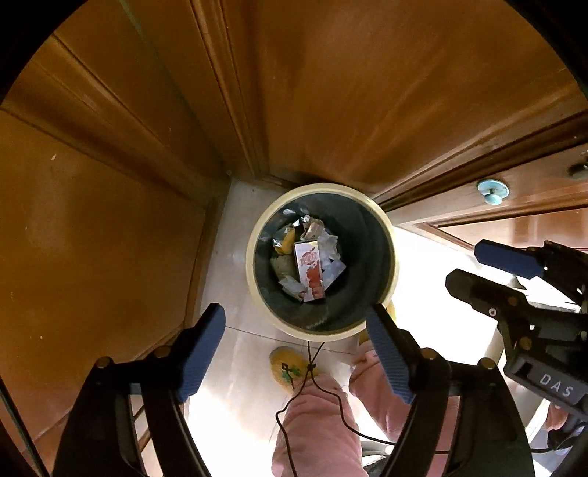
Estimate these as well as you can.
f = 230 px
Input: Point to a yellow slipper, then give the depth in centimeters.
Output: column 289, row 369, 50.9 centimetres
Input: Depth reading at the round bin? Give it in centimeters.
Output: 32.8 centimetres.
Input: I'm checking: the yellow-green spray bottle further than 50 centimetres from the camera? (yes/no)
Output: Yellow-green spray bottle not found.
